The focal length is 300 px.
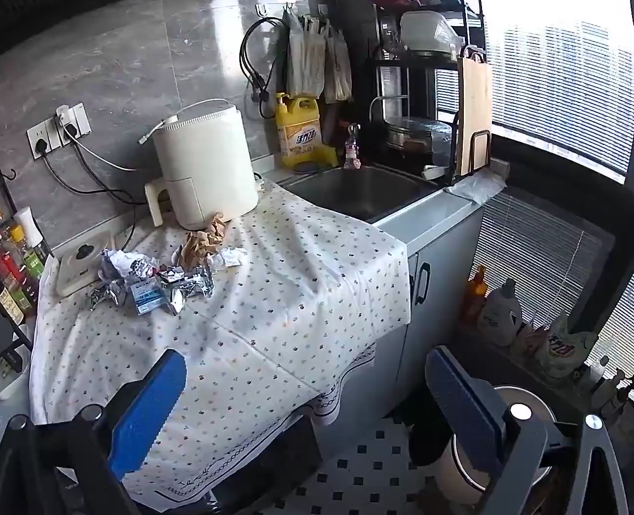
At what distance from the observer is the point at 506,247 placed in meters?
0.886

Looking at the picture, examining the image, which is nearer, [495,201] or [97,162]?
[97,162]

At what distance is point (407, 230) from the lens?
588 mm

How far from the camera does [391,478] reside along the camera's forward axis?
91.5cm

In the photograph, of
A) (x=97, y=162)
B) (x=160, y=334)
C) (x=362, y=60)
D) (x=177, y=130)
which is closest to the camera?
(x=160, y=334)

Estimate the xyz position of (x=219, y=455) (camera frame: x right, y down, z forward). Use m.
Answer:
(-0.167, 0.346, 0.428)

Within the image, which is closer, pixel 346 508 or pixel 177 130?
pixel 177 130

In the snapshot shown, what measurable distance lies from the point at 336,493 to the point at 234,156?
3.844 ft

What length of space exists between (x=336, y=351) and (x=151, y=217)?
0.584 metres

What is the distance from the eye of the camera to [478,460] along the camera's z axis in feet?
0.215

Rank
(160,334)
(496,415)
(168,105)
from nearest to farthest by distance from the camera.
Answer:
(496,415) → (160,334) → (168,105)

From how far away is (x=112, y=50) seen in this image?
0.504 meters

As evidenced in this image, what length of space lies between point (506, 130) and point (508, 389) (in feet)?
2.393

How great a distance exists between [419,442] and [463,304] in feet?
1.941

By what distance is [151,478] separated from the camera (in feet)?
1.167

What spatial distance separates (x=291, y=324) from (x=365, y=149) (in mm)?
675

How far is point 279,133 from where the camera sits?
2.908 feet

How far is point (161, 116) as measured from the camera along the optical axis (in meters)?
0.683

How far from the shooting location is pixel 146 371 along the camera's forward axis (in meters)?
0.353

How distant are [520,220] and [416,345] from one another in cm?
52.6

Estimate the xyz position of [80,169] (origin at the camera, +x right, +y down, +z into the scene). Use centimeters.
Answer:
(-62.1, -23.8, 59.5)

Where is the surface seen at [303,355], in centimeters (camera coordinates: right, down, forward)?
(-2.0, 15.6, 46.5)

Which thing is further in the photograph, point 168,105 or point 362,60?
point 362,60
